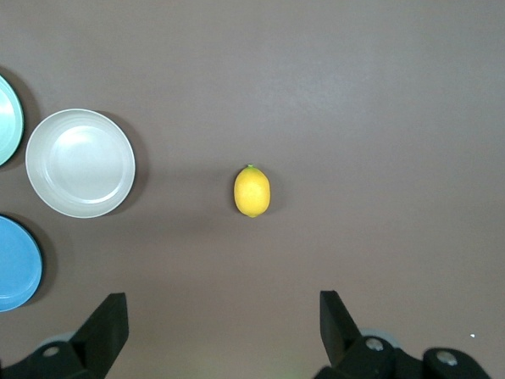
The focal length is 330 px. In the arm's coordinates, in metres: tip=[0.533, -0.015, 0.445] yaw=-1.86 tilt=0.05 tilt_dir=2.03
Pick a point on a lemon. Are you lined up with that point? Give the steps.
Lemon: pixel (252, 191)
Going straight down, the gripper lands at: (244, 177)
Offset right in the image ≈ 0.011 m
Offset up in the image ≈ -0.021 m
Image right, in the arm's axes = (cos(yaw), sin(yaw)) = (cos(-1.86), sin(-1.86)) = (-0.285, -0.958)
Image up, in the arm's axes = (-sin(yaw), cos(yaw)) = (0.958, -0.285)
Move = offset right × image right + offset up × image up = 0.011 × (-0.285, -0.958) + (-0.021) × (0.958, -0.285) = (-0.023, -0.005) m
New position = tip + move = (0.533, -0.015) + (-0.023, -0.005) = (0.510, -0.020) m
Distance to move = √((-0.023)² + (-0.005)²) = 0.024 m
Lined up (within 0.02 m)? 0.024 ≥ 0.02, so no
